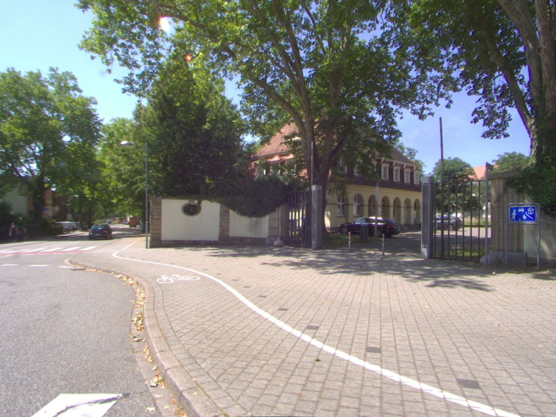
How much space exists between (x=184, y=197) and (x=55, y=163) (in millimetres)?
28408

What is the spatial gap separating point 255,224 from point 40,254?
10.7 meters

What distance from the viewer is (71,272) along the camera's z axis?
10305 millimetres

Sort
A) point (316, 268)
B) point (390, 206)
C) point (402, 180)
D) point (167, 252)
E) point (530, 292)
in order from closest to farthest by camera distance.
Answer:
point (530, 292) < point (316, 268) < point (167, 252) < point (390, 206) < point (402, 180)

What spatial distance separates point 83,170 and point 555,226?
41.0 m

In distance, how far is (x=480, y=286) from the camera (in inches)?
297

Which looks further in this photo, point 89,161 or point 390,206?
point 89,161

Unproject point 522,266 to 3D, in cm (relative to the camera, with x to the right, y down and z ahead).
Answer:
(752, 172, 1059)

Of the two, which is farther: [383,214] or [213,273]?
[383,214]

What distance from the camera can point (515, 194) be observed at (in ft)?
35.5

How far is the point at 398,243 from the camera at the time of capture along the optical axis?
21035mm

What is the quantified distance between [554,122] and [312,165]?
36.0 ft

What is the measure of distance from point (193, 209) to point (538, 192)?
1659 centimetres

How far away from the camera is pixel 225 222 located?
64.7 ft

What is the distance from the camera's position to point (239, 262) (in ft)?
38.6

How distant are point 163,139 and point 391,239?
1591cm

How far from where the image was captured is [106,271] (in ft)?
34.5

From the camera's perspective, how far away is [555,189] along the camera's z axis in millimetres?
9980

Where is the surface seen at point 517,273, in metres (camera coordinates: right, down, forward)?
(6.54, 1.71, 9.39)

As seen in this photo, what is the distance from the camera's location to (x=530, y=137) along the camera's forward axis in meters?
13.8

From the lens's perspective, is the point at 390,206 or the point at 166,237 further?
the point at 390,206

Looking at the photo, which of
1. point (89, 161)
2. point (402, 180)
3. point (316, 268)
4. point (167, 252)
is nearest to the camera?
point (316, 268)

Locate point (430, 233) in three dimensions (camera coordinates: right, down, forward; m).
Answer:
(5.71, 0.90, 12.84)
